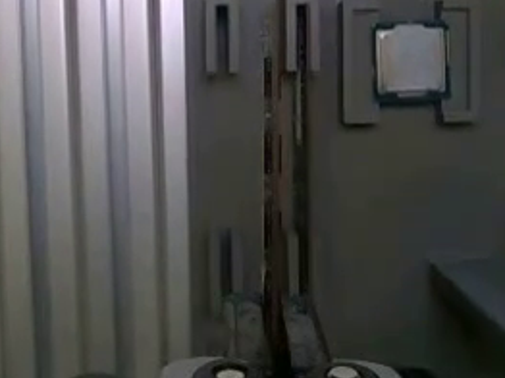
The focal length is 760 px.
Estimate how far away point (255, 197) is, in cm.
36.2
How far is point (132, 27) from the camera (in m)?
0.36
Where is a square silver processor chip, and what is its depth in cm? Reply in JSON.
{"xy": [413, 58], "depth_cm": 34.9}
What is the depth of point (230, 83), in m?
0.36
